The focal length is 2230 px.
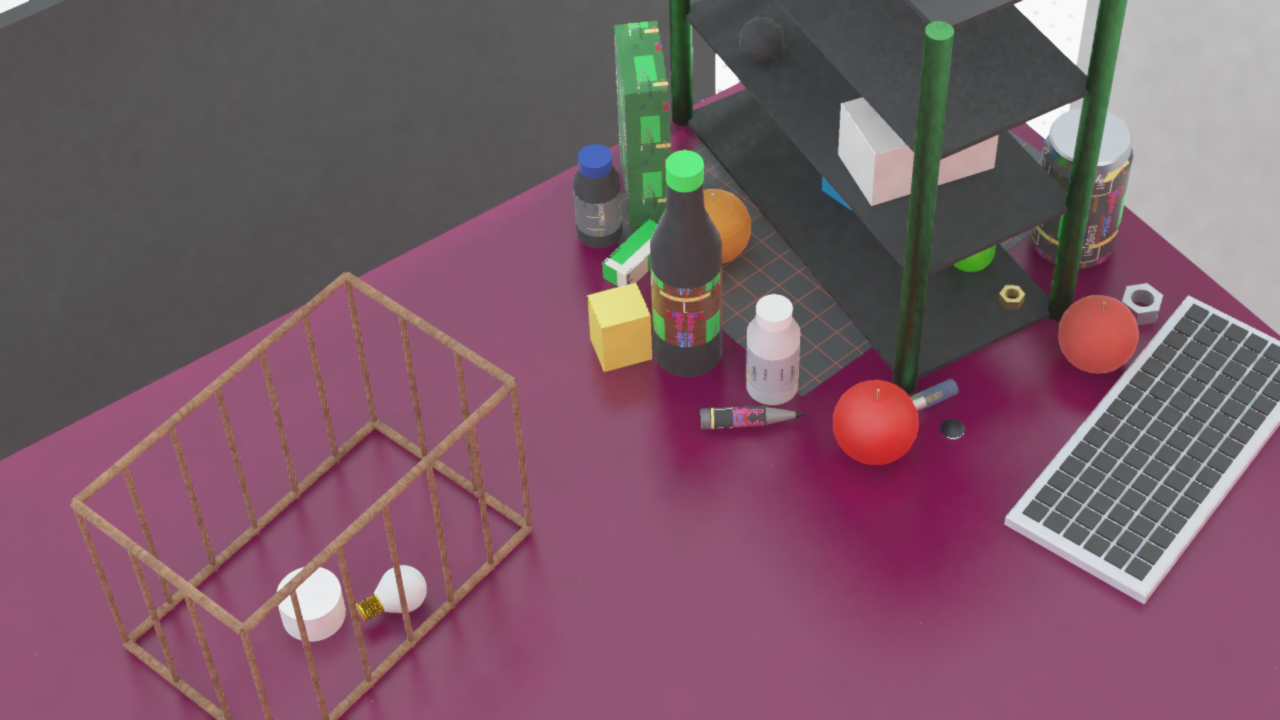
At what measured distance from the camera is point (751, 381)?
6.262 ft

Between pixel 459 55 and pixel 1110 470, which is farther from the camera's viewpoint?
pixel 459 55

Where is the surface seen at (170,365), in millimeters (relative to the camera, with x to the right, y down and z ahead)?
(-509, 6, 2422)

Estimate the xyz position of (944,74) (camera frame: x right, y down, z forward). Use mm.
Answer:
(223, -210, 1639)

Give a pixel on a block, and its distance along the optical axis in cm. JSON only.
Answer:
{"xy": [620, 327], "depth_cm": 190.9}

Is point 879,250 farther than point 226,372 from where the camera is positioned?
Yes

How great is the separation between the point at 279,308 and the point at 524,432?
647 mm

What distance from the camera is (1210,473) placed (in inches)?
72.34

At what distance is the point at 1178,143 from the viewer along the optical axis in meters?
2.46

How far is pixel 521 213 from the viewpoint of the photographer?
6.802 ft

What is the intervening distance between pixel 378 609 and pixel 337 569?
0.07 metres

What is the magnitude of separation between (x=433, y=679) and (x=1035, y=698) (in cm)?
46.8

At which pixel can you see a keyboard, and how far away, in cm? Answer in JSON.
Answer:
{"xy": [1158, 451], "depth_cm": 185.3}

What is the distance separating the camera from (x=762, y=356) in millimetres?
1872

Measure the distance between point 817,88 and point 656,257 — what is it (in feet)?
0.80

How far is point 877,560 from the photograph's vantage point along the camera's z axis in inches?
71.33

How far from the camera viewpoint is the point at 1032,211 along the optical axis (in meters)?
1.87

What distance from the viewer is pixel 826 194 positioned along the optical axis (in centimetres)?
207.1
